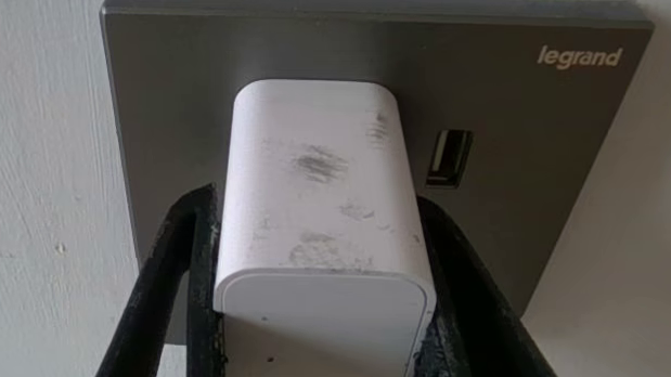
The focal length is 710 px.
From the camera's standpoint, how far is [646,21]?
0.383ft

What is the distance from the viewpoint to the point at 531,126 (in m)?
0.126

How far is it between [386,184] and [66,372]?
12.6 cm

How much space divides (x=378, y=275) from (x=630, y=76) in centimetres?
5.8

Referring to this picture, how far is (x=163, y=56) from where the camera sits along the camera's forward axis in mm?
113

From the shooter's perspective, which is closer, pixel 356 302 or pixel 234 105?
pixel 356 302

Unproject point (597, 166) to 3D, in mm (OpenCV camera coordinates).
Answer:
(50, -4, 144)

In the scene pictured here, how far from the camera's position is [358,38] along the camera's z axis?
0.113 metres

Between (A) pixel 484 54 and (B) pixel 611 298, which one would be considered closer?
(A) pixel 484 54

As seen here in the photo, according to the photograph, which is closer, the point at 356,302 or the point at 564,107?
the point at 356,302

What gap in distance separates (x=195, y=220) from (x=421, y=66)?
4.4 cm

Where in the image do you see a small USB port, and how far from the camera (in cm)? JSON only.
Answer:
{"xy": [450, 157], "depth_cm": 13.0}

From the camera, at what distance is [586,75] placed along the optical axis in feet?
0.394

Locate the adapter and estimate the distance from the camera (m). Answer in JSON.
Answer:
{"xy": [323, 275], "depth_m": 0.092}

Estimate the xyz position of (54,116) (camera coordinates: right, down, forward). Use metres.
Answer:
(-0.053, -0.014, 0.130)

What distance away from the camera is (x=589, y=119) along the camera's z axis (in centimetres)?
12.6

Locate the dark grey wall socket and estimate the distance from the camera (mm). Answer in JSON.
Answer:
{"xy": [526, 125], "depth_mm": 126}

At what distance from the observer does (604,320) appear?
17.5 cm

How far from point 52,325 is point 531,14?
5.19 inches

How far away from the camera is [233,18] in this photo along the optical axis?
0.110 meters
